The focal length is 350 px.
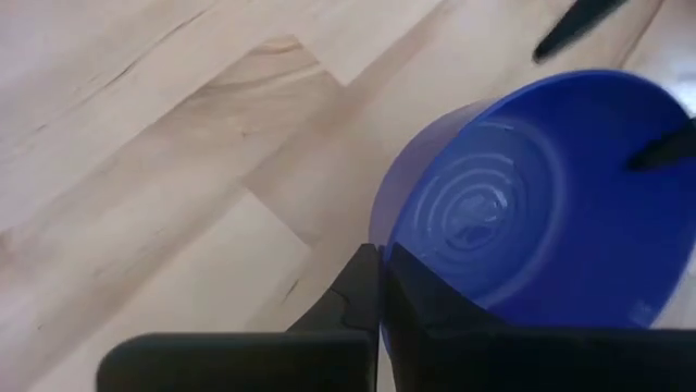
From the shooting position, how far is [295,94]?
0.18 metres

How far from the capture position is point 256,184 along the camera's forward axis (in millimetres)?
168

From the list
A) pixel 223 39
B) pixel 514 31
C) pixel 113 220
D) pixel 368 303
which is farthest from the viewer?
pixel 514 31

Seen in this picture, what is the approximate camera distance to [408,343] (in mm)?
73

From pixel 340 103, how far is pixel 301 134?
3.0 cm

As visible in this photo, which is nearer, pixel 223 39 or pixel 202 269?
pixel 202 269

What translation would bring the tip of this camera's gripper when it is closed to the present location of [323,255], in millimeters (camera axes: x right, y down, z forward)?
(-21, 9, 63)

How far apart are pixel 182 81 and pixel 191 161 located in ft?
0.13

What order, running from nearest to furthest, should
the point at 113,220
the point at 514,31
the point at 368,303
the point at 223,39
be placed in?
the point at 368,303 → the point at 113,220 → the point at 223,39 → the point at 514,31

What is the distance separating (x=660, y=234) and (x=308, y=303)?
0.15m

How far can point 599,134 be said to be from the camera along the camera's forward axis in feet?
0.45

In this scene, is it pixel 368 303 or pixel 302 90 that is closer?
pixel 368 303

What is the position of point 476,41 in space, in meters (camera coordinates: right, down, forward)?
(0.088, -0.106, 0.237)

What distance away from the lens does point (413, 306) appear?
0.07 m

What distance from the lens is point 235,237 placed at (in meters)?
0.16

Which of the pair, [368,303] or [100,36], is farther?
[100,36]

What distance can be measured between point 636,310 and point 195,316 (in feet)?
0.59

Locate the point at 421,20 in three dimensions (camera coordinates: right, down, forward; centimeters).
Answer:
(4.8, -11.4, 22.5)

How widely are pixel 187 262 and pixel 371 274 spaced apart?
0.337 ft

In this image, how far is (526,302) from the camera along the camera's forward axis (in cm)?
15.4

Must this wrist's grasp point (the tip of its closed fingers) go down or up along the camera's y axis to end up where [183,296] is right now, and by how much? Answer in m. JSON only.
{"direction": "down", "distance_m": 0.023}

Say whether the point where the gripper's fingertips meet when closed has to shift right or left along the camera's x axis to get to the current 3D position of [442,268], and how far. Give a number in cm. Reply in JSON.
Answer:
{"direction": "right", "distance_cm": 3.0}

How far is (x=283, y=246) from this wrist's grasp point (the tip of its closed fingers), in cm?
7.0

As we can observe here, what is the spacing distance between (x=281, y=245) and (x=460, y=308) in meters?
0.11

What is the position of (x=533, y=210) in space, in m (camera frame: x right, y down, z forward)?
(0.082, 0.005, 0.154)

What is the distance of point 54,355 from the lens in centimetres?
13.1

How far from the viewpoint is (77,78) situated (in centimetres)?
15.3
